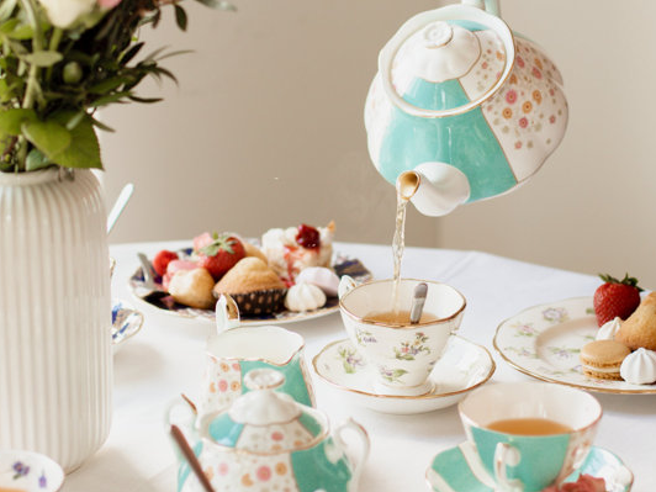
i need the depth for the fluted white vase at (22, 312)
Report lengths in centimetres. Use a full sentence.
The z-distance from the camera to the fluted white vase at (22, 312) is 119.9 centimetres.
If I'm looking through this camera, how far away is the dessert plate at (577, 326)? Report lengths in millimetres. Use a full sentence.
The range from the camera to the dessert plate at (577, 326) is 1543 millimetres.
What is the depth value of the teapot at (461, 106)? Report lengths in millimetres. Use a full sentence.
Measured from the camera, the teapot at (461, 106) is 1359 millimetres away.
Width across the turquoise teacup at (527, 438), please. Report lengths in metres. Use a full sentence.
The physical width of the turquoise teacup at (527, 438) comes out to 0.090 metres.
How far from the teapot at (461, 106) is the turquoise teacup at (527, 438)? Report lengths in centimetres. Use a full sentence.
Between the turquoise teacup at (527, 438) and the teapot at (461, 106), the distance is 32.0 centimetres.
